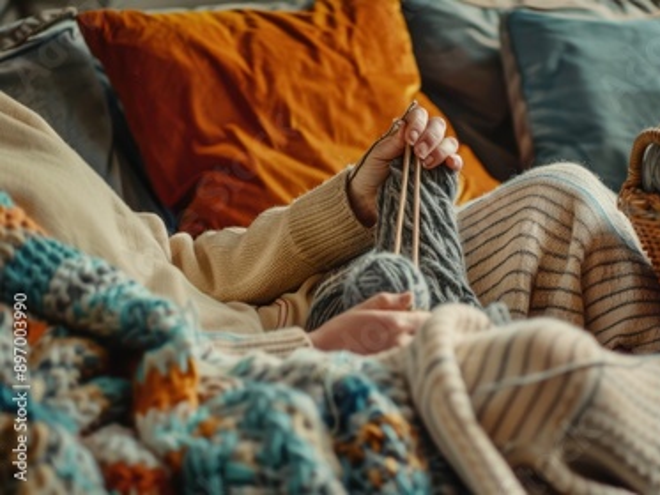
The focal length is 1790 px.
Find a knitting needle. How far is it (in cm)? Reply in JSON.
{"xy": [416, 209], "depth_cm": 217.6}
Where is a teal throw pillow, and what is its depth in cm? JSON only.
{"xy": [634, 82], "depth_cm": 291.2}
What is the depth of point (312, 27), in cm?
282.6
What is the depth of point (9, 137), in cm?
220.0
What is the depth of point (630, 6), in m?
3.138
